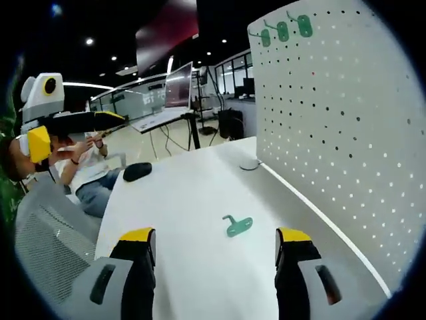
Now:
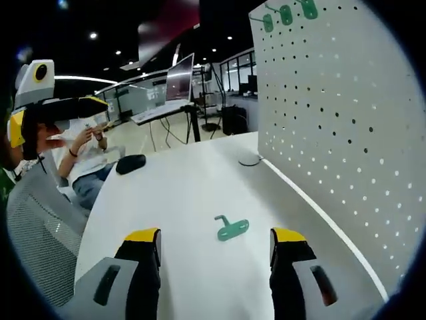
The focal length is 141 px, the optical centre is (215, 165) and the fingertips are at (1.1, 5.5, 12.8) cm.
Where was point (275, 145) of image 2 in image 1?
[272, 151]
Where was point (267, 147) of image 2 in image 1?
[265, 153]
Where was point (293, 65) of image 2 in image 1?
[288, 79]
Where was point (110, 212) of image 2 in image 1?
[122, 219]
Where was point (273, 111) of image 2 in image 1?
[270, 121]
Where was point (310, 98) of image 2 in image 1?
[305, 110]
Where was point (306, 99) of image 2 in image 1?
[301, 111]
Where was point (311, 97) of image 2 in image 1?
[306, 109]
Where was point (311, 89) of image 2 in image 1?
[304, 102]
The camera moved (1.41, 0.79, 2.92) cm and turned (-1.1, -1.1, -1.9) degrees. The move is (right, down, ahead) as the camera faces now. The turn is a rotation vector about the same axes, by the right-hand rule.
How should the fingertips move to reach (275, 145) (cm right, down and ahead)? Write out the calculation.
Match in image 1: (272, 151)
Lens distortion: small
Corrected for the turn = (272, 151) rotated by (1.1, 1.1, 1.9) degrees = (276, 150)
Disparity in y = 150 − 145 = 5 px, too small to triangulate
Depth by eye ≈ 26.9 cm
Right of the camera ≈ 12.3 cm
Down from the camera ≈ -4.0 cm
From the fingertips = (right, down, depth) − fingertips = (12.3, -4.0, 26.9) − (1.1, 5.5, 12.8) = (11.2, -9.5, 14.1) cm
Would closing now pinch that exact spot? no
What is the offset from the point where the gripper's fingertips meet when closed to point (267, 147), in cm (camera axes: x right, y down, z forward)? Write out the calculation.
Match in image 1: (265, 153)
Lens distortion: small
Corrected for the turn = (265, 153) rotated by (1.1, 1.1, 1.9) degrees = (269, 152)
Disparity in y = 152 − 147 = 5 px, too small to triangulate
Depth by eye ≈ 29.9 cm
Right of the camera ≈ 11.7 cm
Down from the camera ≈ -3.9 cm
From the fingertips = (right, down, depth) − fingertips = (11.7, -3.9, 29.9) − (1.1, 5.5, 12.8) = (10.6, -9.4, 17.1) cm
Would closing now pinch that exact spot? no
